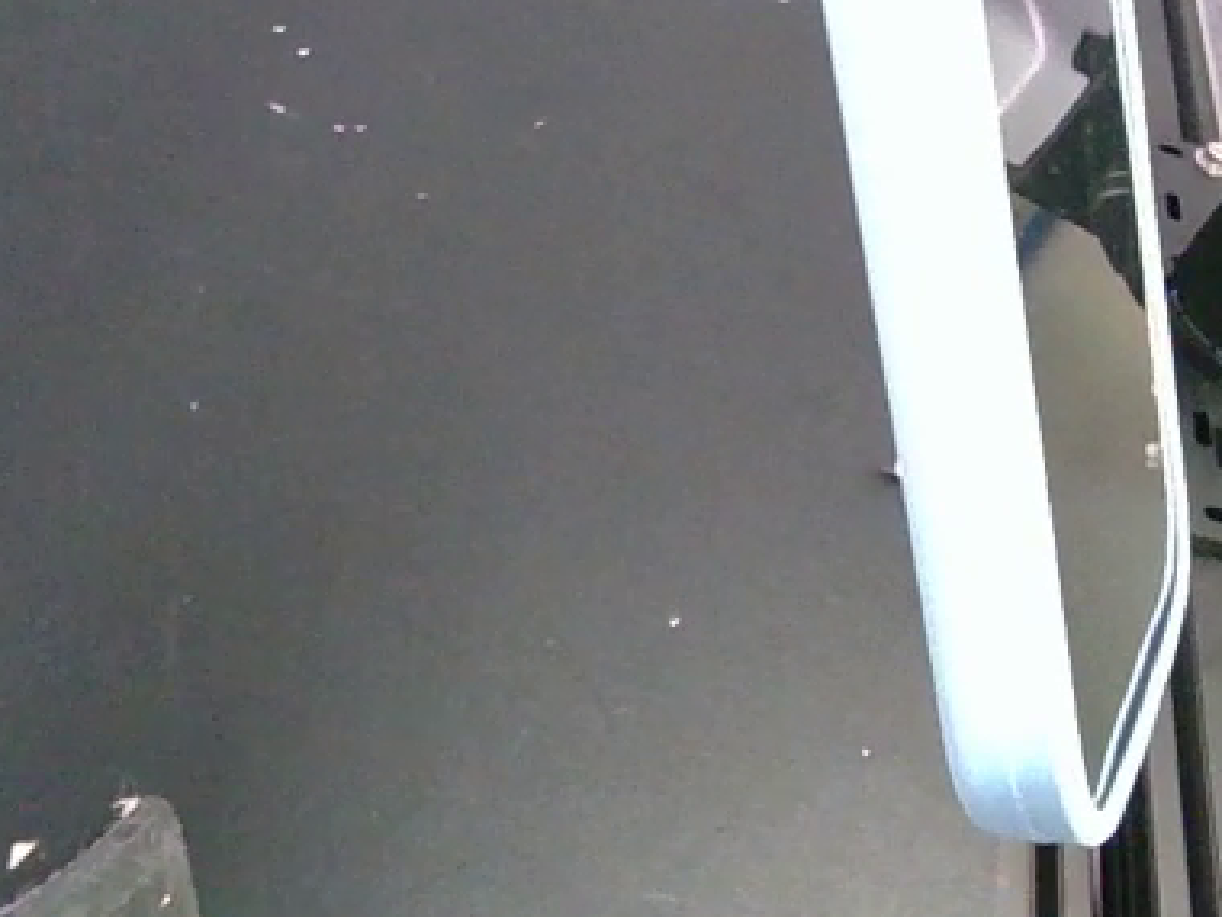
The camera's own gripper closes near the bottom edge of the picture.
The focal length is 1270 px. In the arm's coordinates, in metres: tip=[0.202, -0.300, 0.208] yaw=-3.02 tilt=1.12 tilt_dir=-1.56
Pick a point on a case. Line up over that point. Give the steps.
Case: pixel (972, 259)
Going straight down, the gripper lands: below the image
Gap right in the image ≈ 0.013 m
Gap up in the image ≈ 0.041 m
Image right, in the arm's axes = (cos(yaw), sin(yaw)) = (cos(-3.02), sin(-3.02)) = (-0.993, -0.121)
Image up, in the arm's axes = (-sin(yaw), cos(yaw)) = (0.121, -0.993)
Move = gap right · image right + gap up · image up = 0.013 · (-0.993, -0.121) + 0.041 · (0.121, -0.993) = (-0.008, -0.042) m
New position = tip + move = (0.202, -0.300) + (-0.008, -0.042) = (0.194, -0.342) m
Length of the move = √((-0.008)² + (-0.042)²) = 0.043 m
Lined up already (within 0.02 m)? 0.043 ≥ 0.02, so no
